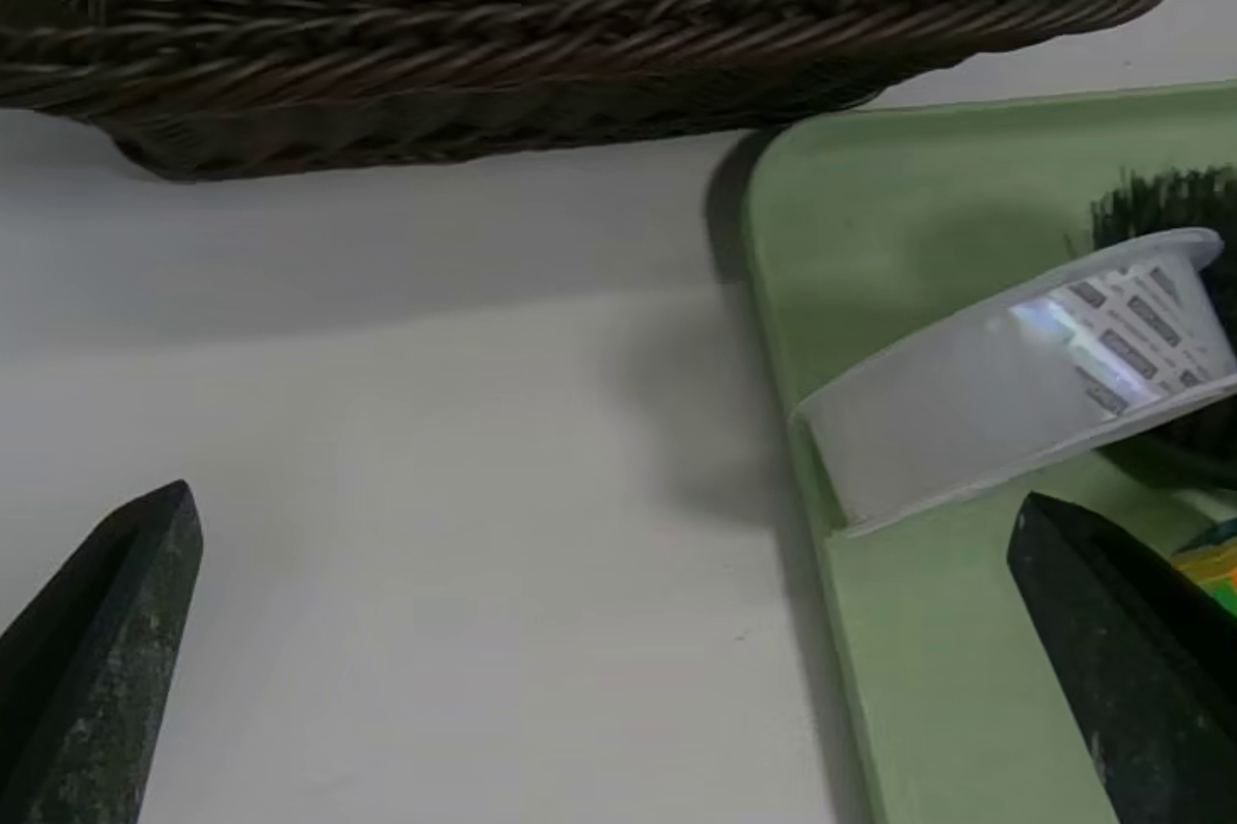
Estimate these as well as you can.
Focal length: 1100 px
For a two-finger grasp, how wide is the spool?
[1] 2.1 centimetres
[2] 3.7 centimetres
2
